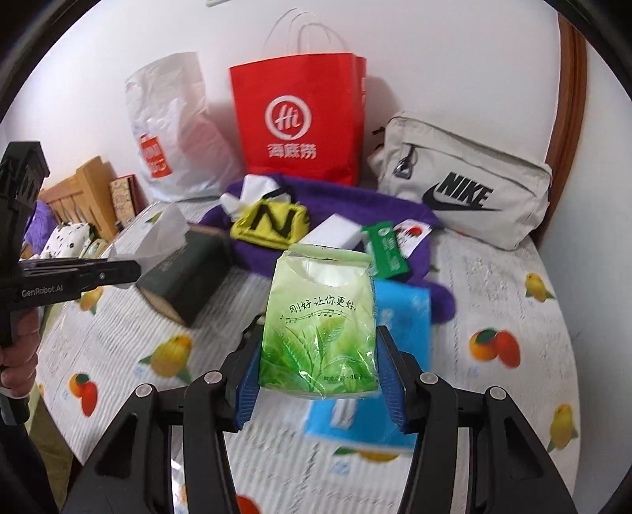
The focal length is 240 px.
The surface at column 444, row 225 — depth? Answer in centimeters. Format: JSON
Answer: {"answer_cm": 38.2}
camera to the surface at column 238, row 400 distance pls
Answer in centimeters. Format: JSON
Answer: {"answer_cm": 6.9}
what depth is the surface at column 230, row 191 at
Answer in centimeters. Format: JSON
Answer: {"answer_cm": 40.1}
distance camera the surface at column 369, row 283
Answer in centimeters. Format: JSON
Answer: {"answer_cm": 12.1}
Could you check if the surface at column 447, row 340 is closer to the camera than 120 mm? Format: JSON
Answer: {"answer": false}
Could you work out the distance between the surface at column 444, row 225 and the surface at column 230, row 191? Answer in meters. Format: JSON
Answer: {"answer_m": 0.383}
